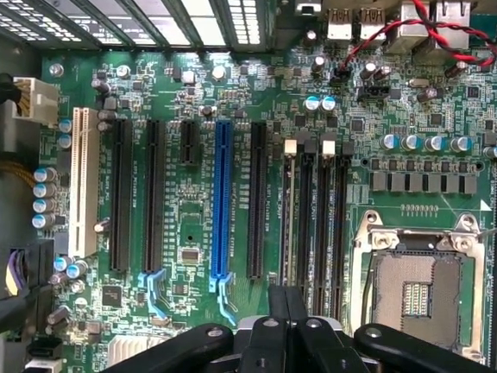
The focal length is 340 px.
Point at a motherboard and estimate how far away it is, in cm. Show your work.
Pixel: (208, 179)
Endpoints: (38, 212), (496, 200)
Span in the image = sqrt((496 - 38)^2 + (212 - 200)^2) = 458 px
Actual span: about 27.2 cm
Depth = focal length * actual span / span in the image = 340 * 27.2 / 458 = 20.2 cm
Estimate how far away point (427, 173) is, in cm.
19.8
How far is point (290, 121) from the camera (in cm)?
20.3
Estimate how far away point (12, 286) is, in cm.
17.1
